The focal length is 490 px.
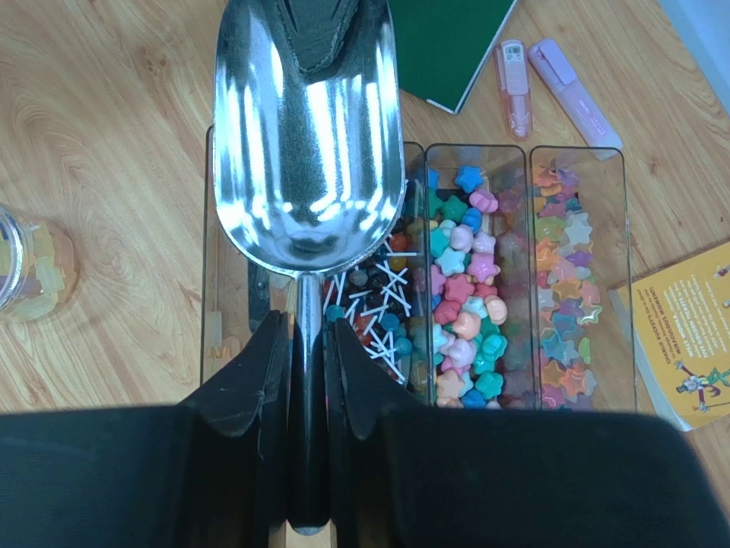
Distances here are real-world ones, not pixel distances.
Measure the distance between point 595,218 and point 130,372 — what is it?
41.2 cm

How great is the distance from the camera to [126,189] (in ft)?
1.250

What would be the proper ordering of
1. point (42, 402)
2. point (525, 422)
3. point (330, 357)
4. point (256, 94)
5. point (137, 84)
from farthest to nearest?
point (137, 84)
point (42, 402)
point (256, 94)
point (330, 357)
point (525, 422)

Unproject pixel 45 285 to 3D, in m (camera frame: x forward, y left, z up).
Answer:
(0.325, 0.227, -0.008)

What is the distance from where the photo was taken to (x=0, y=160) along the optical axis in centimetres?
36.2

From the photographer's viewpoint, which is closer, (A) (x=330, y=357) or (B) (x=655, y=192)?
(A) (x=330, y=357)

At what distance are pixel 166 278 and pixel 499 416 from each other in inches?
15.28

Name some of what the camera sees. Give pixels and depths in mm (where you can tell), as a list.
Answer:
- candies (461, 299): 400 mm
- clear tray (624, 343)
- dark green mat (450, 39): 427 mm

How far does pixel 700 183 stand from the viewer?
483mm

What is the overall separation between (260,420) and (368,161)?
0.296ft

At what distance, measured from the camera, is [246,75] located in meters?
0.135

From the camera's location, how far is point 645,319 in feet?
1.465

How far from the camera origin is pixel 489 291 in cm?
41.5

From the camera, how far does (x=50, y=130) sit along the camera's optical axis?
0.371 meters

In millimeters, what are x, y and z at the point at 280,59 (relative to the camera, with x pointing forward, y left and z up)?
(137, 24, 61)

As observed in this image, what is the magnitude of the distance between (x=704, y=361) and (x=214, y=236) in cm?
43.1

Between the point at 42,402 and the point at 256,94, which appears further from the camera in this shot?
the point at 42,402

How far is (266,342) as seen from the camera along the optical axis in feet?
0.376
